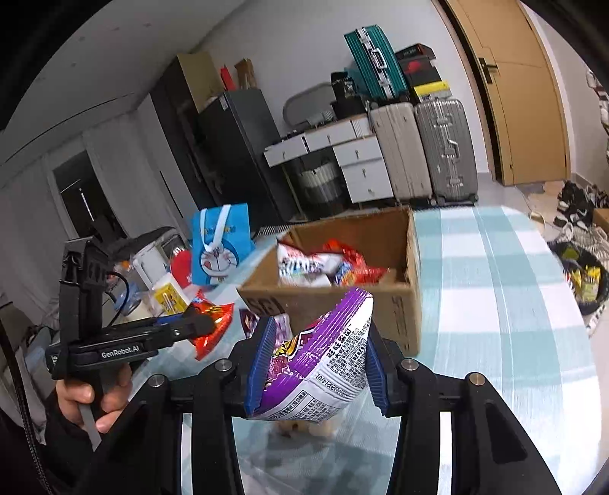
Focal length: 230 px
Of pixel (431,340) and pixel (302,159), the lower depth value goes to pixel (431,340).
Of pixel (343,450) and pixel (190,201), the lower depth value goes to pixel (343,450).
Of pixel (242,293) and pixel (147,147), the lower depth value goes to pixel (242,293).
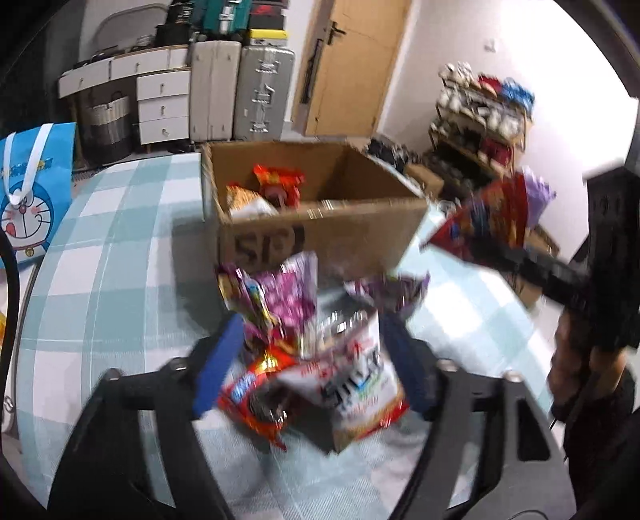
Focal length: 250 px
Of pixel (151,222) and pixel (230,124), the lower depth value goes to pixel (151,222).
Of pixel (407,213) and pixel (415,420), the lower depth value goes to pixel (415,420).
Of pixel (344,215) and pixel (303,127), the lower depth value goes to pixel (344,215).
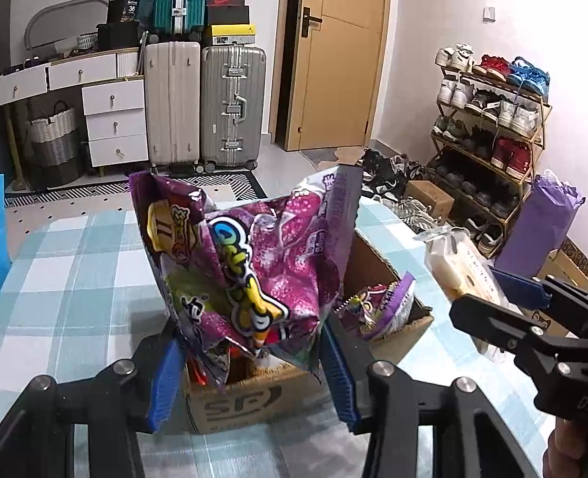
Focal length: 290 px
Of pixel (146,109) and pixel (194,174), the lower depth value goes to pixel (146,109).
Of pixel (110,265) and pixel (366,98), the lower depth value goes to pixel (110,265).
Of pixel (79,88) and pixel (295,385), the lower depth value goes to pixel (295,385).
